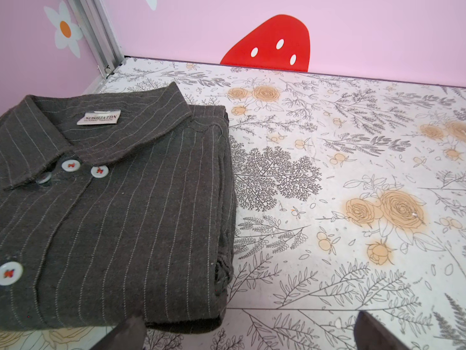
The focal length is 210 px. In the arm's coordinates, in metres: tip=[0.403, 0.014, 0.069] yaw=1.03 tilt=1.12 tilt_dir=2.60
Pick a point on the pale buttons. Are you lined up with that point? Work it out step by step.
Pale buttons: pixel (8, 273)
Spot straight below the gripper: (249, 340)
Error right in the image ≈ -0.130 m
Error up in the image ≈ 0.024 m
Image right, in the arm's axes = (cos(yaw), sin(yaw)) = (cos(1.03), sin(1.03)) = (0.515, 0.857)
Image up, in the arm's axes = (-sin(yaw), cos(yaw)) = (-0.857, 0.515)
Move = error right · image right + error up · image up = -0.130 · (0.515, 0.857) + 0.024 · (-0.857, 0.515) = (-0.088, -0.099) m
New position = tip + move = (0.403, 0.014) + (-0.088, -0.099) = (0.315, -0.085) m
Length of the move = √((-0.088)² + (-0.099)²) = 0.132 m
Lined up (within 0.02 m)? 0.132 ≥ 0.02, so no
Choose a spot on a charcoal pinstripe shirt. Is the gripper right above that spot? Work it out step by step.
Charcoal pinstripe shirt: pixel (87, 215)
Spot straight below the gripper: (249, 340)
Error right in the image ≈ -0.104 m
Error up in the image ≈ 0.060 m
Image right, in the arm's axes = (cos(yaw), sin(yaw)) = (cos(1.03), sin(1.03)) = (0.515, 0.857)
Image up, in the arm's axes = (-sin(yaw), cos(yaw)) = (-0.857, 0.515)
Move = error right · image right + error up · image up = -0.104 · (0.515, 0.857) + 0.060 · (-0.857, 0.515) = (-0.105, -0.058) m
New position = tip + move = (0.403, 0.014) + (-0.105, -0.058) = (0.298, -0.044) m
Length of the move = √((-0.105)² + (-0.058)²) = 0.120 m
Lined up (within 0.02 m)? 0.120 ≥ 0.02, so no
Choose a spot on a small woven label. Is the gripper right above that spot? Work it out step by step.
Small woven label: pixel (97, 118)
Spot straight below the gripper: (249, 340)
Error right in the image ≈ -0.139 m
Error up in the image ≈ 0.159 m
Image right, in the arm's axes = (cos(yaw), sin(yaw)) = (cos(1.03), sin(1.03)) = (0.515, 0.857)
Image up, in the arm's axes = (-sin(yaw), cos(yaw)) = (-0.857, 0.515)
Move = error right · image right + error up · image up = -0.139 · (0.515, 0.857) + 0.159 · (-0.857, 0.515) = (-0.208, -0.037) m
New position = tip + move = (0.403, 0.014) + (-0.208, -0.037) = (0.195, -0.023) m
Length of the move = √((-0.208)² + (-0.037)²) = 0.211 m
Lined up (within 0.02 m)? 0.211 ≥ 0.02, so no
